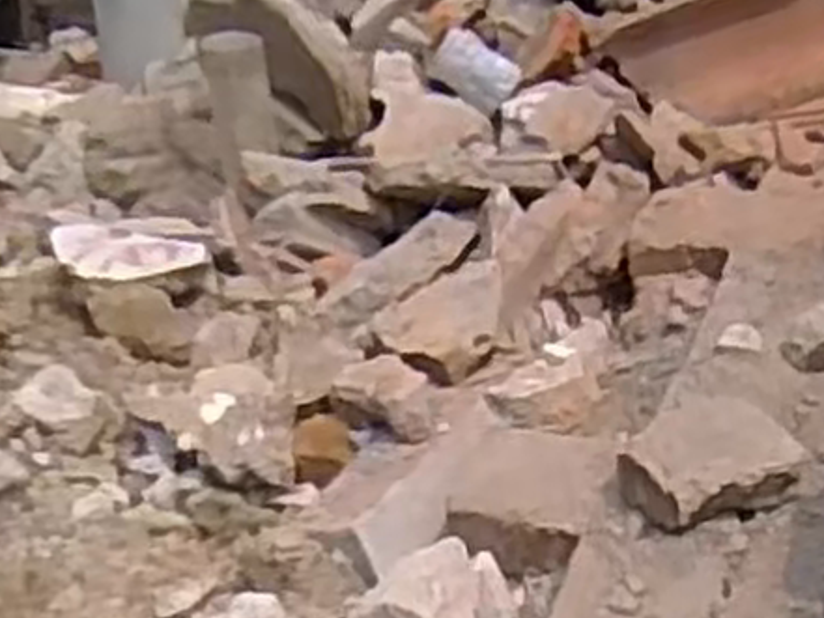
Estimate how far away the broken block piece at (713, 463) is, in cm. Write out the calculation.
Opposite edges: (616, 461), (809, 461)
True span ≈ 13.8 cm
Span in pixels = 809 − 616 = 193 px
Focal length ≈ 1450 px
Distance = focal length × true span ÷ span in pixels = 1450 × 13.8 ÷ 193 = 103.7 cm
